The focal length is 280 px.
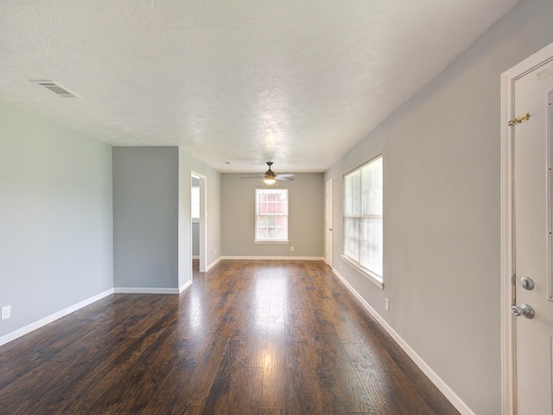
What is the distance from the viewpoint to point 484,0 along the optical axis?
1.49 metres

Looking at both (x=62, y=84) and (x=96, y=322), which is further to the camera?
(x=96, y=322)

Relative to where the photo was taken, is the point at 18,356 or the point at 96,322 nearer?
the point at 18,356

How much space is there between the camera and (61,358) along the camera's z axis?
2.58 meters

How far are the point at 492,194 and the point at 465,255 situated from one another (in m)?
0.47

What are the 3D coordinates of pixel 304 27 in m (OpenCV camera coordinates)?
(0.16, -1.07, 1.68)

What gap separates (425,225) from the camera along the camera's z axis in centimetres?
244

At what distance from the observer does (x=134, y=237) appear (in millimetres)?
4638

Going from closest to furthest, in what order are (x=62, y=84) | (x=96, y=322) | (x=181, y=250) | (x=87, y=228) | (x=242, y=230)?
(x=62, y=84) → (x=96, y=322) → (x=87, y=228) → (x=181, y=250) → (x=242, y=230)

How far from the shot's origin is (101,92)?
2.52 meters

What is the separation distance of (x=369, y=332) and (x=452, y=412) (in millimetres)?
1256

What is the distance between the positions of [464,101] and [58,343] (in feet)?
14.0

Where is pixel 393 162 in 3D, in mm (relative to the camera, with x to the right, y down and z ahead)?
(1279, -495, 3101)

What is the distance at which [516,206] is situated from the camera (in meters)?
1.51

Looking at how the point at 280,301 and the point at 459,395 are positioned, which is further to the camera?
the point at 280,301

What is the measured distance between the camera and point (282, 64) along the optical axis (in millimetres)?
2072

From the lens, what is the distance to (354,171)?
192 inches

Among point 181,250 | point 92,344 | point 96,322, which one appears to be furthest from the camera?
point 181,250

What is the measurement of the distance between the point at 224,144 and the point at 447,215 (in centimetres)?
338

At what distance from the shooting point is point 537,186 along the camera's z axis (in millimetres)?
1398

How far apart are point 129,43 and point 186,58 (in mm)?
371

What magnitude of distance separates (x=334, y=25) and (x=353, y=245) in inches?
155

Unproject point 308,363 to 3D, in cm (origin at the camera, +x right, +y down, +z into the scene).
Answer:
(28, 141, 252)
